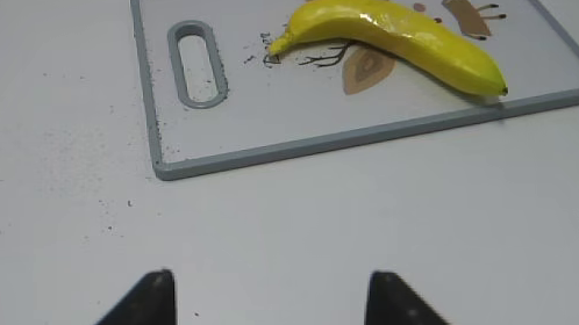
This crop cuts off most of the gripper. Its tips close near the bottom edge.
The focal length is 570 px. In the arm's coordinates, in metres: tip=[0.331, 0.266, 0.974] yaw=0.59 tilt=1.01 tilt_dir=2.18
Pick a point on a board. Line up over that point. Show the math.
Board: pixel (234, 134)
Where the gripper would land: below the picture
Error right in the picture ≈ -0.028 m
Error up in the picture ≈ 0.224 m
Picture right, in the arm's axes = (cos(yaw), sin(yaw)) = (cos(0.59), sin(0.59)) = (0.831, 0.556)
Picture up, in the arm's axes = (-sin(yaw), cos(yaw)) = (-0.556, 0.831)
Move = error right × picture right + error up × picture up = -0.028 × (0.831, 0.556) + 0.224 × (-0.556, 0.831) = (-0.148, 0.171) m
New position = tip + move = (0.331, 0.266) + (-0.148, 0.171) = (0.183, 0.437) m
Distance to move = √((-0.148)² + 0.171²) = 0.226 m
Lined up already (within 0.02 m)? 0.226 ≥ 0.02, so no
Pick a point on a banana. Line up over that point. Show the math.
Banana: pixel (398, 31)
Where the gripper would land: below the picture
Error right in the picture ≈ 0.097 m
Error up in the picture ≈ 0.302 m
Picture right, in the arm's axes = (cos(yaw), sin(yaw)) = (cos(0.59), sin(0.59)) = (0.831, 0.556)
Picture up, in the arm's axes = (-sin(yaw), cos(yaw)) = (-0.556, 0.831)
Move = error right × picture right + error up × picture up = 0.097 × (0.831, 0.556) + 0.302 × (-0.556, 0.831) = (-0.087, 0.305) m
New position = tip + move = (0.331, 0.266) + (-0.087, 0.305) = (0.244, 0.571) m
Distance to move = √((-0.087)² + 0.305²) = 0.317 m
Lined up already (within 0.02 m)? 0.317 ≥ 0.02, so no
